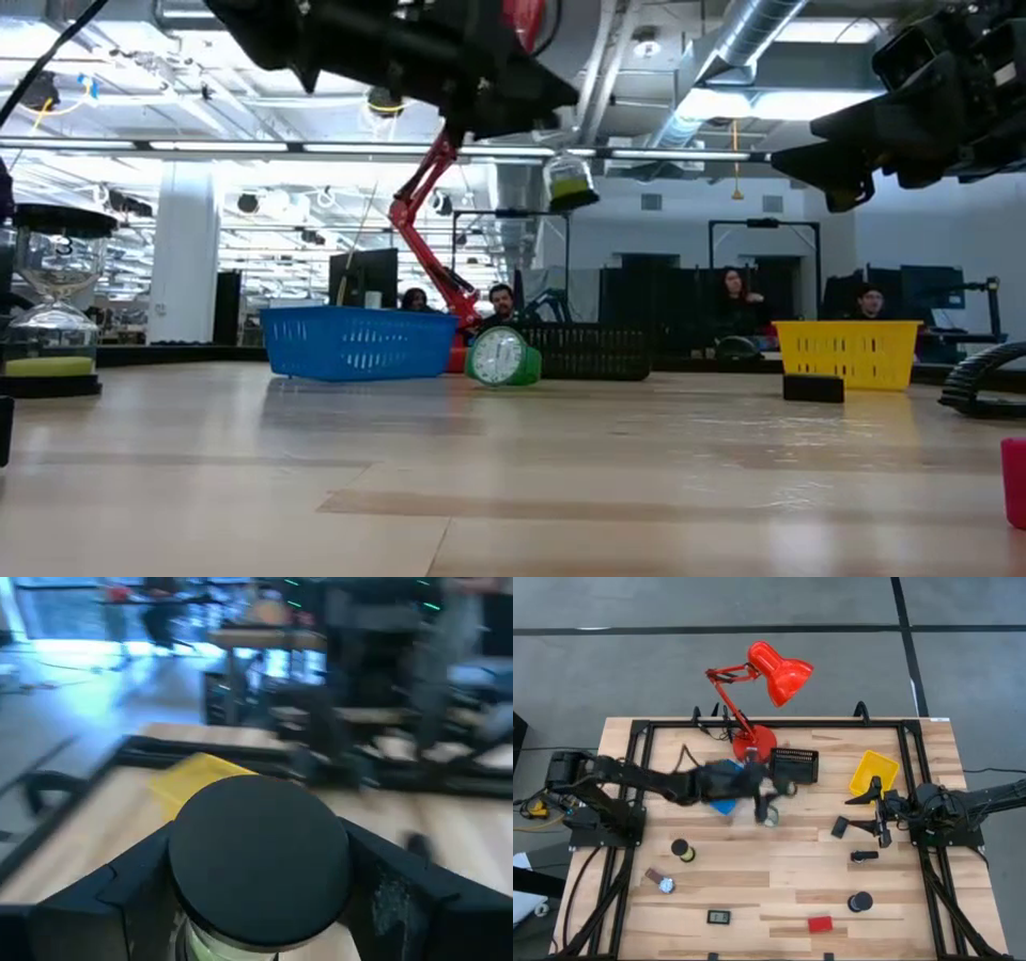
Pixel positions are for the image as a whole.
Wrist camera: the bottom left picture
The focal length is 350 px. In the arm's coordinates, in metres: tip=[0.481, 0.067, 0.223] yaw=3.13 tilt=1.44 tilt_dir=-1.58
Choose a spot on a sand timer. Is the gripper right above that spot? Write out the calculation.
Sand timer: pixel (259, 865)
Where the gripper would land: (258, 832)
Offset right in the picture ≈ -0.002 m
Offset up in the picture ≈ -0.026 m
Picture right, in the arm's axes = (cos(yaw), sin(yaw)) = (cos(3.13), sin(3.13)) = (-1.000, 0.012)
Picture up, in the arm's axes = (-sin(yaw), cos(yaw)) = (-0.012, -1.000)
Move = offset right · picture right + offset up · picture up = -0.002 · (-1.000, 0.012) + (-0.026) · (-0.012, -1.000) = (0.002, 0.026) m
Target = tip + move = (0.481, 0.067) + (0.002, 0.026) = (0.483, 0.093) m
Length of the move = √(0.002² + 0.026²) = 0.026 m
Lined up (within 0.02 m)? 0.026 ≥ 0.02, so no
